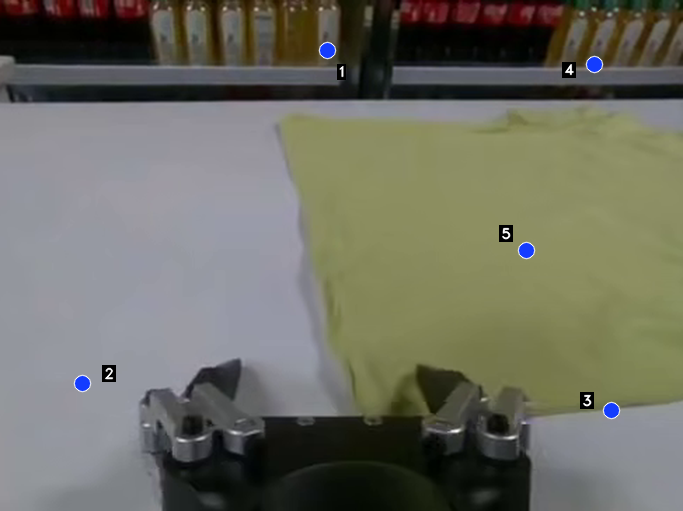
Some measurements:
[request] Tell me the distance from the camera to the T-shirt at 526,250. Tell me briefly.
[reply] 351 mm or so.
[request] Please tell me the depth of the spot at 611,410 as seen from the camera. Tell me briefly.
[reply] About 239 mm.
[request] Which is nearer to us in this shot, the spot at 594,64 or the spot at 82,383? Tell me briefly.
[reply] The spot at 82,383 is in front.
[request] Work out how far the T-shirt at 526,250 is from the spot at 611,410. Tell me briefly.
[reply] It comes to 137 mm.
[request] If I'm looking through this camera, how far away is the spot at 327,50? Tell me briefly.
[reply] The spot at 327,50 sits about 1068 mm away.
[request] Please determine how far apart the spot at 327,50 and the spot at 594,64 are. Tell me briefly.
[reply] roughly 698 mm
